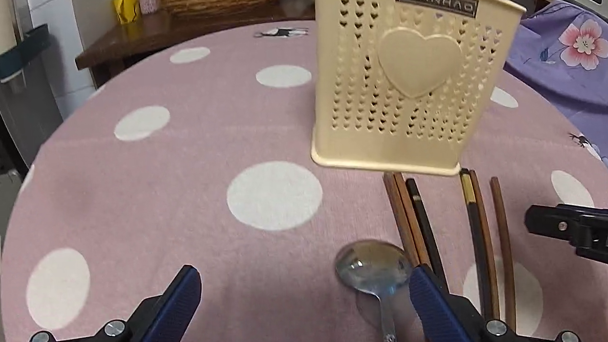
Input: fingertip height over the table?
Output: 4.3 cm.
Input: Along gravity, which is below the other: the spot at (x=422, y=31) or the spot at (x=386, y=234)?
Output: The spot at (x=386, y=234).
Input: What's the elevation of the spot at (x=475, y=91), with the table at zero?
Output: 8.3 cm.
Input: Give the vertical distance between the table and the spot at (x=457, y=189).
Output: 0.0 cm.
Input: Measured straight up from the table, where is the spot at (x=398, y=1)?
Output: 13.5 cm.
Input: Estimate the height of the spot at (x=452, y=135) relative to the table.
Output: 4.0 cm.
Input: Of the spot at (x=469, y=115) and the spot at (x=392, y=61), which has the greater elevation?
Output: The spot at (x=392, y=61).
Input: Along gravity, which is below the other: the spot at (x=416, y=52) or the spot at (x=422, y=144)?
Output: The spot at (x=422, y=144).
